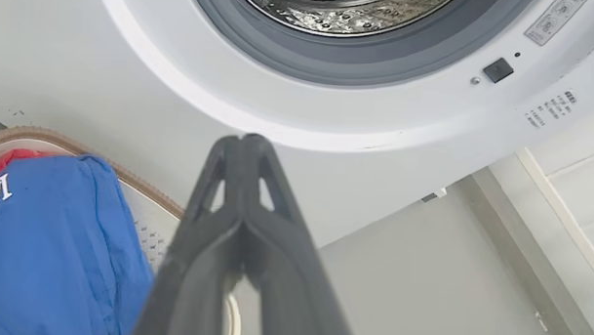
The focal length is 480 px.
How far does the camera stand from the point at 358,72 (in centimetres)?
51.3

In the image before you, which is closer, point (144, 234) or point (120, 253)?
point (120, 253)

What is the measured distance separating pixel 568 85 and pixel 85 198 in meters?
0.491

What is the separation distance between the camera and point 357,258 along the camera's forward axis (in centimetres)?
108.8

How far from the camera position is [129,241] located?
495 millimetres

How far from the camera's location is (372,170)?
0.588 metres

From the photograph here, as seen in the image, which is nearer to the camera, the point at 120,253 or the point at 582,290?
the point at 120,253

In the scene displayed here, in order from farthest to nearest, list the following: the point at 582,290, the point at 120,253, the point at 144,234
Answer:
1. the point at 582,290
2. the point at 144,234
3. the point at 120,253

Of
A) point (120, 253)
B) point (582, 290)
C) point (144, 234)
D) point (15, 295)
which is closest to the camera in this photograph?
point (15, 295)

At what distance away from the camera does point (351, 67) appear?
51.0 centimetres

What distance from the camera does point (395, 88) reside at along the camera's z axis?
0.527 m

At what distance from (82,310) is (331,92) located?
13.18 inches

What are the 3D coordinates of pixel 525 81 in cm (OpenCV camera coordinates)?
(23.3, -8.9, 50.8)

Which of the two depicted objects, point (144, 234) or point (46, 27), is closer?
point (46, 27)

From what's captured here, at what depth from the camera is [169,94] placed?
513 millimetres

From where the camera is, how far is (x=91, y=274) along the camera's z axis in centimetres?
47.0

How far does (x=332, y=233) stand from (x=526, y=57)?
1.086 ft

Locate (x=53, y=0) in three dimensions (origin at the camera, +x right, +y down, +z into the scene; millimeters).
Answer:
(-238, -162, 435)

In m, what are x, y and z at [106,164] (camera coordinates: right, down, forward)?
(-0.196, -0.002, 0.480)

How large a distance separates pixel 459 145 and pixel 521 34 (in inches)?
5.31

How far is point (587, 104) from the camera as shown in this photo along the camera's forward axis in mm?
508

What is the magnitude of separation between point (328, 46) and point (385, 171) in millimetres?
169

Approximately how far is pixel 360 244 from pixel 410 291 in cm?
18.3
